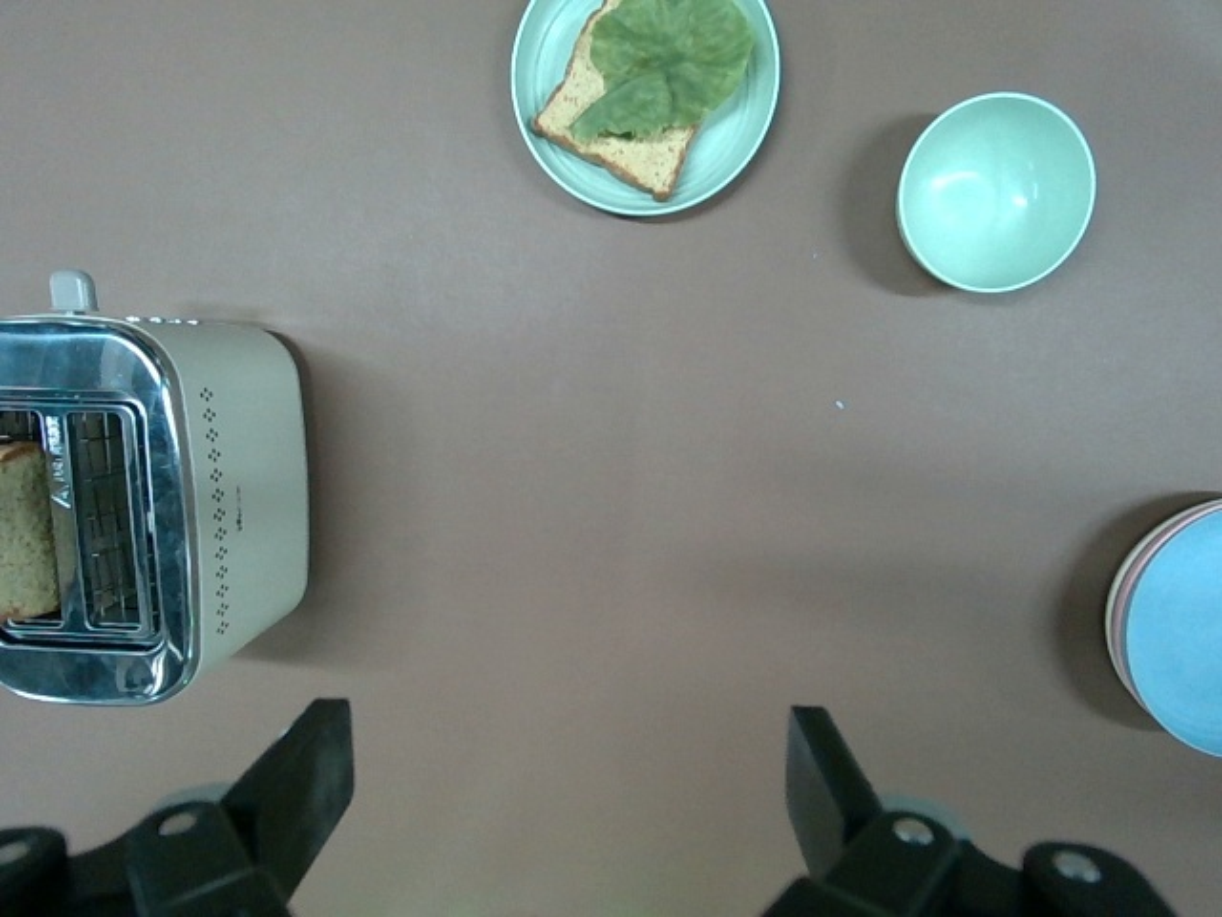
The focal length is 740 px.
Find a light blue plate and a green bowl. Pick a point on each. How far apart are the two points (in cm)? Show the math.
Light blue plate: at (732, 134), depth: about 55.3 cm
Green bowl: at (995, 201), depth: about 55.1 cm
Gap across the image: about 20.4 cm
Depth gap = 55.3 - 55.1 = 0.2 cm
Distance = sqrt(gap across the image^2 + depth gap^2) = sqrt(20.4^2 + 0.2^2) = 20.4 cm
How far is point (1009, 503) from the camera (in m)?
0.599
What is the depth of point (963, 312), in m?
0.579
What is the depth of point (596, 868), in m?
0.670
